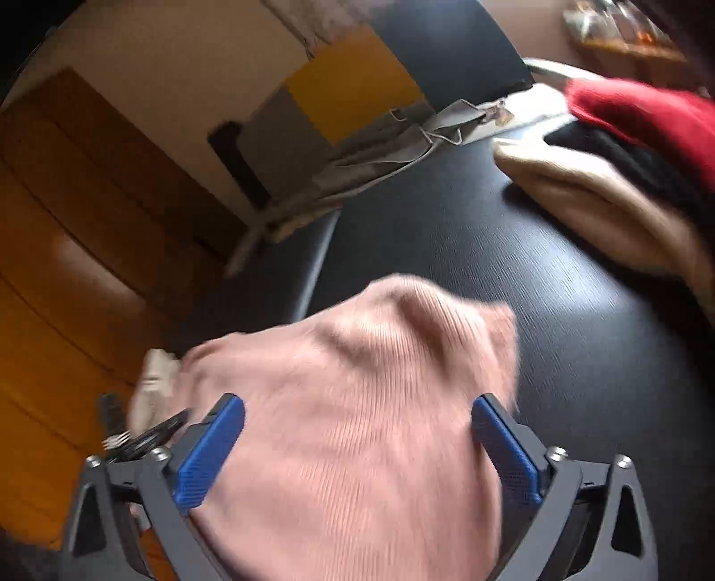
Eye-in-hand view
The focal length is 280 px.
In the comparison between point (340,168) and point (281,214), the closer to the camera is point (340,168).
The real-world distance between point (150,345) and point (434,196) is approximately 124.9 cm.
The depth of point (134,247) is 94.7 cm.
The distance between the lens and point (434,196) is 32.9 cm.
